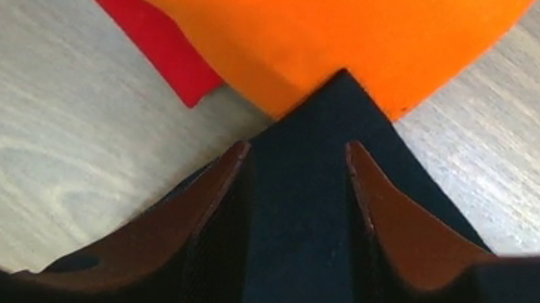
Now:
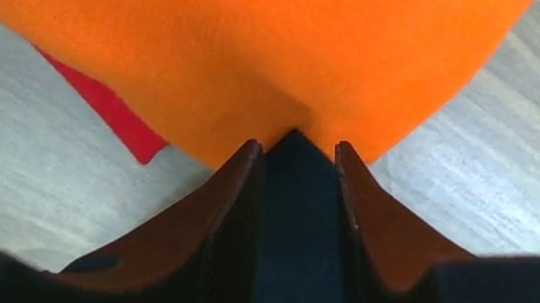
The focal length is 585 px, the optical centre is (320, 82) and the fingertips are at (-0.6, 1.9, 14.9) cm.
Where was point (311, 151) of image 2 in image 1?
[354, 96]
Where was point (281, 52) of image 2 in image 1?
out of view
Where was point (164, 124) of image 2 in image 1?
[222, 57]
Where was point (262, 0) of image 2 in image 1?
out of view
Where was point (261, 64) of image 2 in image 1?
out of view
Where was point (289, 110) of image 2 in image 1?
[340, 48]
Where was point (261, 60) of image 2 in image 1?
out of view
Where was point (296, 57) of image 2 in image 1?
out of view
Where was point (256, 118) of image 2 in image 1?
[309, 54]
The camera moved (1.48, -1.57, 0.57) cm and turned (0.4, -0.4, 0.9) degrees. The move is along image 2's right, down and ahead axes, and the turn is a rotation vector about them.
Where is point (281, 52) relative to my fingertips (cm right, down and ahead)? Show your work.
Same point in image 1: out of view, so can't triangulate
Estimated depth ≈ 14.4 cm
Right of the camera = (x - centre x) * depth / focal length = (281 - 320) * 14.4 / 585 = -1.0 cm
Down from the camera = (y - centre y) * depth / focal length = (52 - 82) * 14.4 / 585 = -0.7 cm
From the fingertips = (right, down, depth) - fingertips = (-1.0, -0.7, 14.4) - (-0.6, 1.9, 14.9) = (-0.4, -2.6, -0.5) cm
Is that point where the fingertips would close? no
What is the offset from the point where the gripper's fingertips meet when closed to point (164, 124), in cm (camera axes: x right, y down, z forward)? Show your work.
Same point in image 1: (222, 57)
Lens distortion: small
Corrected for the turn = (222, 57) rotated by (-0.4, 0.4, -0.9) degrees = (226, 63)
Shift in x = 226 - 164 = 62 px
Pixels from centre = 226 - 320 = -94 px
Depth = (focal length * move right - pixels from centre * move ahead) / shift = (585 * 1.48 - (-94) * 0.57) / 62 = (865.8 - (-53.58)) / 62 = 919.38 / 62 = 14.8 cm
Right of the camera = (x - centre x) * depth / focal length = (164 - 320) * 14.8 / 585 = -3.9 cm
Down from the camera = (y - centre y) * depth / focal length = (124 - 82) * 14.8 / 585 = 1.1 cm
From the fingertips = (right, down, depth) - fingertips = (-3.9, 1.1, 14.8) - (-0.6, 1.9, 14.9) = (-3.3, -0.8, -0.1) cm
Is that point where the fingertips would close? maybe
